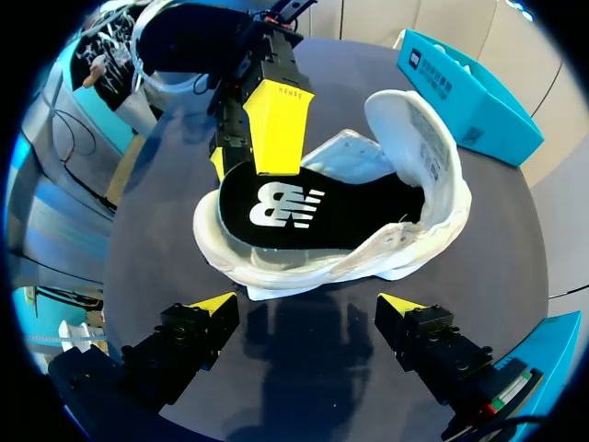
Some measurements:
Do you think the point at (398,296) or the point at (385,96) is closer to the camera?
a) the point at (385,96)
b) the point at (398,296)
a)
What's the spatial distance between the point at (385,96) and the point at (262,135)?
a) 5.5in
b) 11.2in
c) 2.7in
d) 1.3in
c)
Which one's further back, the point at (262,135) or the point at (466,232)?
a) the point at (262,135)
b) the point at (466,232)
b)
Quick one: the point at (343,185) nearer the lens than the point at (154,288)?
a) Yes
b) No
a)
